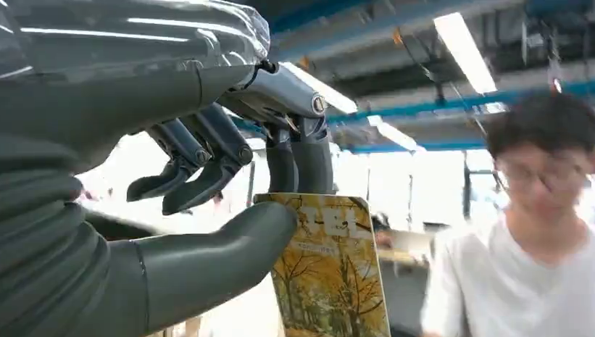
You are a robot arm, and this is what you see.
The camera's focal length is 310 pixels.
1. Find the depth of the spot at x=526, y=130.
~53.0 centimetres
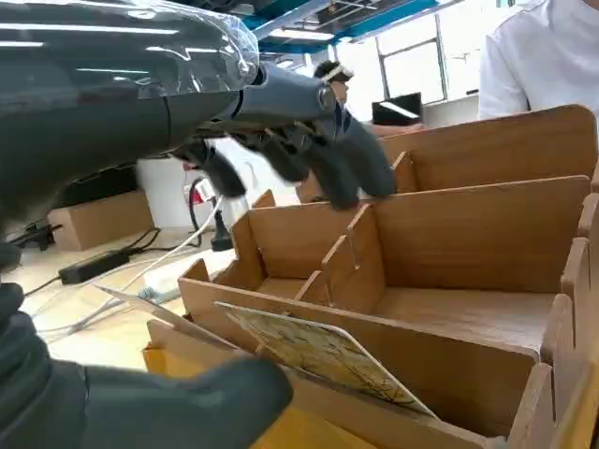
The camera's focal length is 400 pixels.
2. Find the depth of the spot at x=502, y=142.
~20.3 centimetres
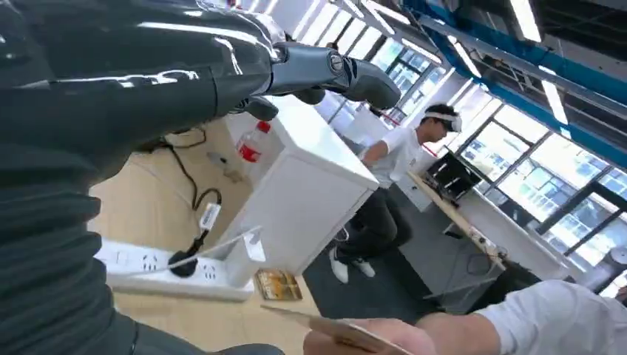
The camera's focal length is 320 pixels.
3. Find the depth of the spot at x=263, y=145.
~81.5 centimetres
